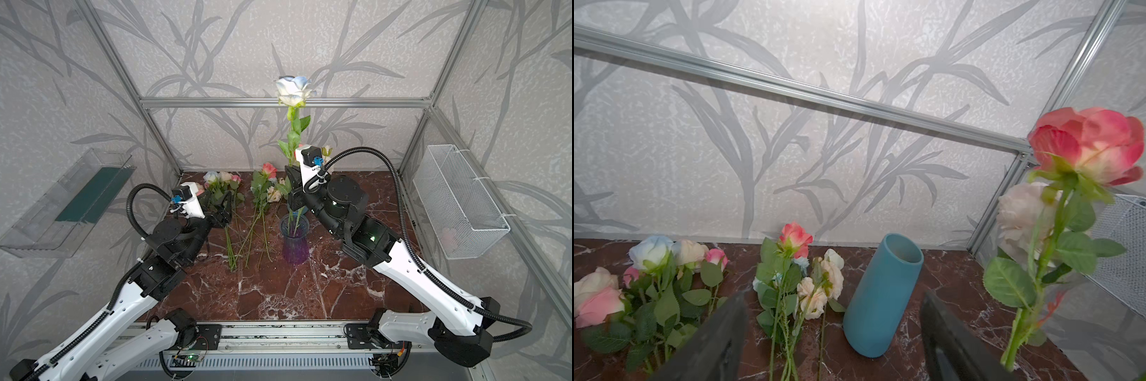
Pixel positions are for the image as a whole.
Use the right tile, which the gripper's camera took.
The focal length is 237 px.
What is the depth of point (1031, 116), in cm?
71.8
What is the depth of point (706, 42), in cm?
45.4
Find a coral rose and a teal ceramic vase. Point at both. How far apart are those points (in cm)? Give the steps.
Coral rose: pixel (1088, 142), depth ≈ 19.4 cm
Teal ceramic vase: pixel (883, 295), depth ≈ 39.9 cm
Gap across the image ≈ 25.2 cm
Depth gap = 39.9 − 19.4 = 20.5 cm
Total distance = √(gap across the image² + depth gap²) = √(25.2² + 20.5²) = 32.5 cm
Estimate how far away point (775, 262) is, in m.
0.511
